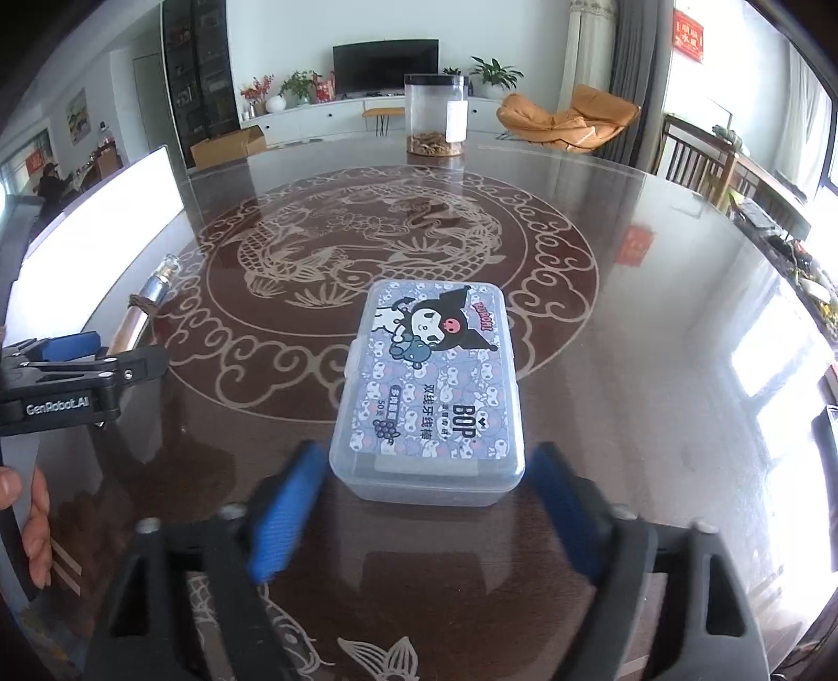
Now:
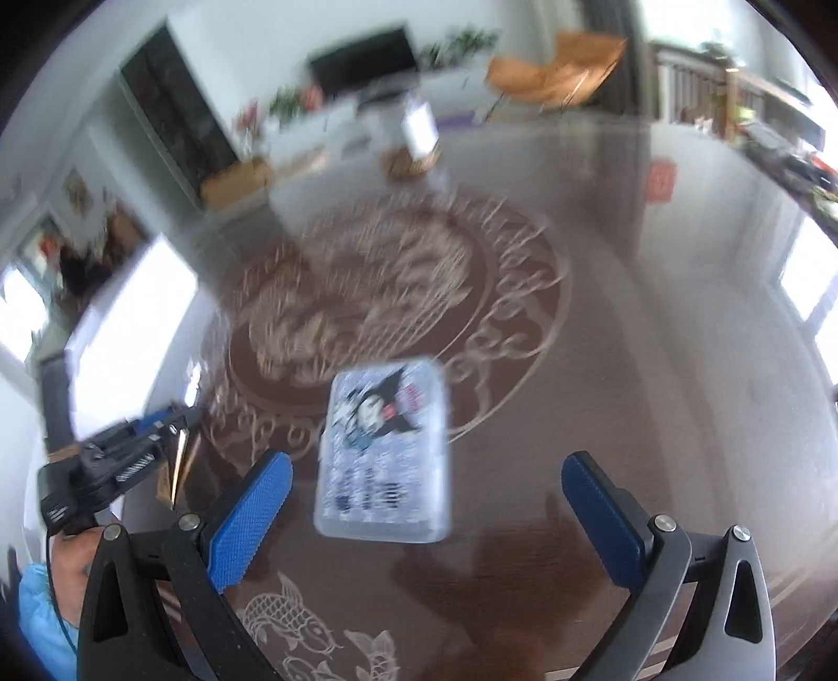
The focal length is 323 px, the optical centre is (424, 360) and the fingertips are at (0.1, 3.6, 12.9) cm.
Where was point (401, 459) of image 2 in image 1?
[477, 377]
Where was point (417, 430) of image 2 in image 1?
[491, 348]
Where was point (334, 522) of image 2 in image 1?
[370, 458]
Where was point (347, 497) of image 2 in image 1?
[394, 421]
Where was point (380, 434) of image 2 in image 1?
[442, 348]
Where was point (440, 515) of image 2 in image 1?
[521, 451]
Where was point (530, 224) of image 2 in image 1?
[561, 218]
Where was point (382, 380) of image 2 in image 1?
[441, 294]
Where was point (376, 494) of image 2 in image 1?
[442, 418]
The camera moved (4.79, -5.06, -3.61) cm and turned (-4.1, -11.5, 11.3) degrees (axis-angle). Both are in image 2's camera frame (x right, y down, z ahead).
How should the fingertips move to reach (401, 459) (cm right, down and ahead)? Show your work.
Same point in image 1: (477, 377)
Lens distortion: small
With the camera's turn undone = (477, 377) rotated by (4.1, 11.5, -11.3) degrees = (547, 336)
Shift in x = 547 - 401 = 146 px
Pixels from centre = 547 - 424 = 123 px
Depth = (focal length * move right - pixels from centre * move ahead) / shift = (323 * 4.79 - 123 * (-3.61)) / 146 = (1547.17 - (-444.03)) / 146 = 1991.2 / 146 = 13.6 cm
Right of the camera = (x - centre x) * depth / focal length = (401 - 424) * 13.6 / 323 = -1.0 cm
Down from the camera = (y - centre y) * depth / focal length = (459 - 360) * 13.6 / 323 = 4.2 cm
Offset = (right, down, depth) - fingertips = (-1.0, 4.2, 13.6) - (0.1, 3.6, 12.9) = (-1.1, 0.6, 0.7) cm
Is that point where the fingertips would close? yes
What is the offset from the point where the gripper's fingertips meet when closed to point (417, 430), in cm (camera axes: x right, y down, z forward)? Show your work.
Same point in image 1: (491, 348)
Lens distortion: small
With the camera's turn undone = (491, 348) rotated by (4.1, 11.5, -11.3) degrees = (556, 303)
Shift in x = 556 - 417 = 139 px
Pixels from centre = 556 - 424 = 132 px
Depth = (focal length * move right - pixels from centre * move ahead) / shift = (323 * 4.79 - 132 * (-3.61)) / 139 = (1547.17 - (-476.52)) / 139 = 2023.69 / 139 = 14.6 cm
Right of the camera = (x - centre x) * depth / focal length = (417 - 424) * 14.6 / 323 = -0.3 cm
Down from the camera = (y - centre y) * depth / focal length = (430 - 360) * 14.6 / 323 = 3.2 cm
Offset = (right, down, depth) - fingertips = (-0.3, 3.2, 14.6) - (0.1, 3.6, 12.9) = (-0.4, -0.4, 1.7) cm
Is that point where the fingertips would close? no
